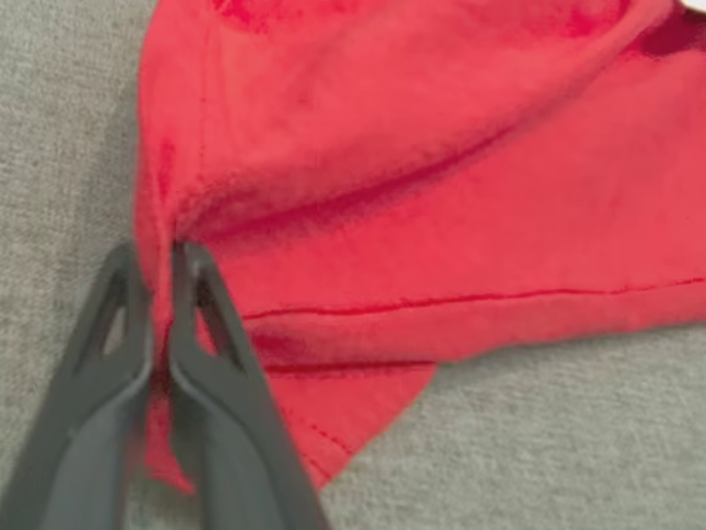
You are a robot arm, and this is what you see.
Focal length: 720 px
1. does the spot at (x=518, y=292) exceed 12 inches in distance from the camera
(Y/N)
N
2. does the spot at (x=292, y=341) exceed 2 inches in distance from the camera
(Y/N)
Y
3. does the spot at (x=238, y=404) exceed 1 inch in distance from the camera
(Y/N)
Y
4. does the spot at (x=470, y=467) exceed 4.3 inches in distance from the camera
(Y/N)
Y
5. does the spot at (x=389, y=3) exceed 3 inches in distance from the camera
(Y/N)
Y
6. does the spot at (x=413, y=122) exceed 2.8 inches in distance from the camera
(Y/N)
Y
